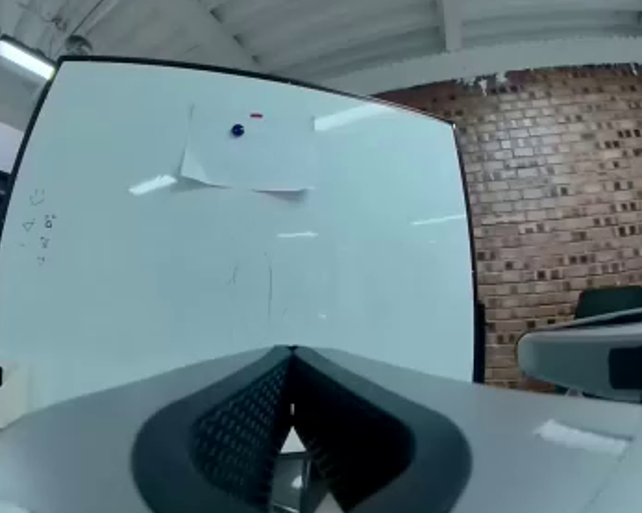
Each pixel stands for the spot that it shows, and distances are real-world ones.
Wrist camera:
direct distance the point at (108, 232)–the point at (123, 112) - 27.5 centimeters
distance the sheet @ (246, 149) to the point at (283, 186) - 11.7 centimeters
